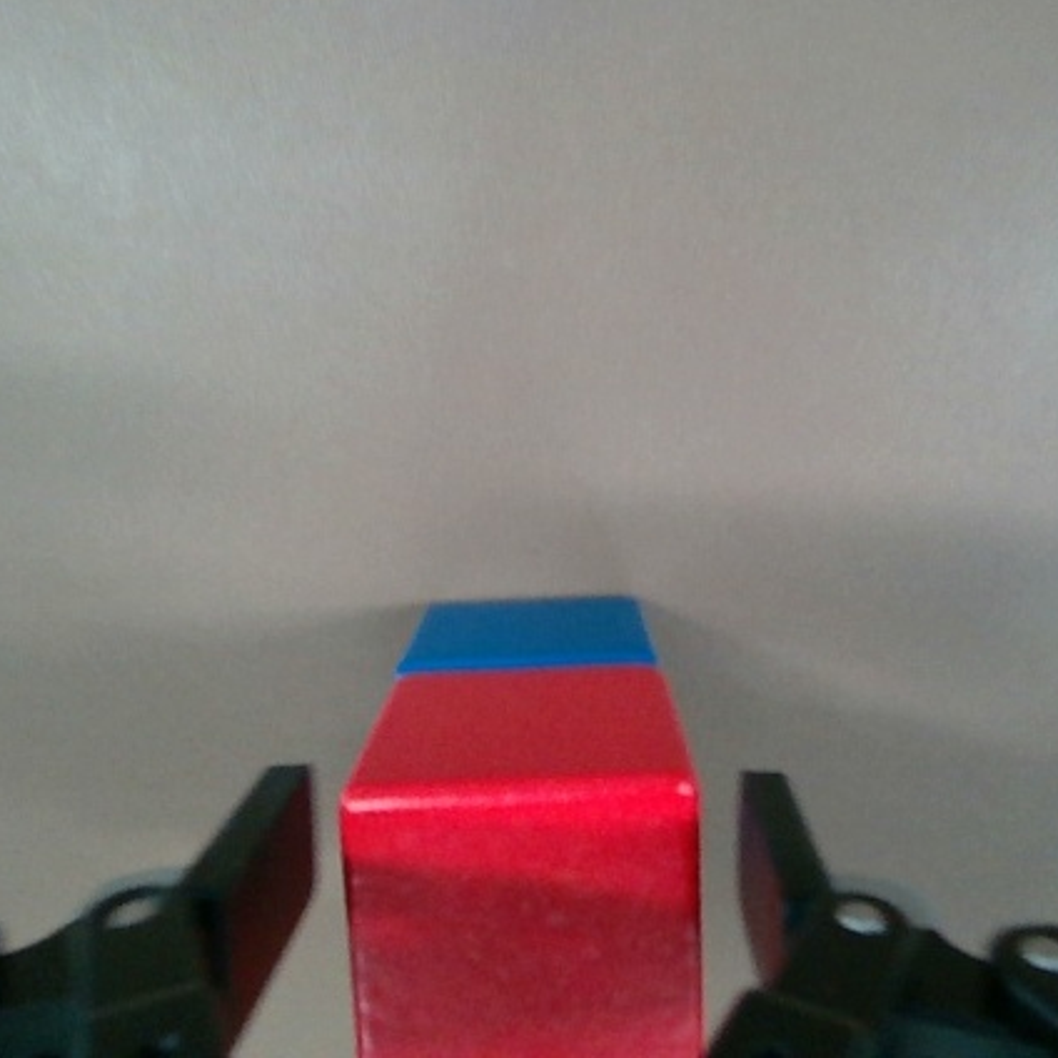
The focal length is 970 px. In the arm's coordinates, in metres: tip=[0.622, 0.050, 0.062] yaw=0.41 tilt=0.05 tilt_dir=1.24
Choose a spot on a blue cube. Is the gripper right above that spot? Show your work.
Blue cube: at (530, 637)
Spot straight below the gripper: (534, 814)
Offset right in the image ≈ -0.001 m
Offset up in the image ≈ 0.023 m
Image right, in the arm's axes = (cos(yaw), sin(yaw)) = (cos(0.41), sin(0.41)) = (0.917, 0.399)
Image up, in the arm's axes = (-sin(yaw), cos(yaw)) = (-0.399, 0.917)
Move = offset right * image right + offset up * image up = -0.001 * (0.917, 0.399) + 0.023 * (-0.399, 0.917) = (-0.010, 0.021) m
Target = tip + move = (0.622, 0.050) + (-0.010, 0.021) = (0.612, 0.071) m
Length of the move = sqrt((-0.010)^2 + 0.021^2) = 0.023 m
Lined up (within 0.02 m)? 0.023 >= 0.02, so no
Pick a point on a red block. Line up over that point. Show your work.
Red block: at (520, 847)
Spot straight below the gripper: (534, 814)
Offset right in the image ≈ -0.001 m
Offset up in the image ≈ 0.012 m (measured in the arm's xy plane; from this camera angle, the point appears below the landing spot)
Image right, in the arm's axes = (cos(yaw), sin(yaw)) = (cos(0.41), sin(0.41)) = (0.917, 0.399)
Image up, in the arm's axes = (-sin(yaw), cos(yaw)) = (-0.399, 0.917)
Move = offset right * image right + offset up * image up = -0.001 * (0.917, 0.399) + 0.012 * (-0.399, 0.917) = (-0.006, 0.011) m
Target = tip + move = (0.622, 0.050) + (-0.006, 0.011) = (0.616, 0.061) m
Length of the move = sqrt((-0.006)^2 + 0.011^2) = 0.013 m
Lined up already (within 0.02 m)? 0.013 < 0.02, so yes
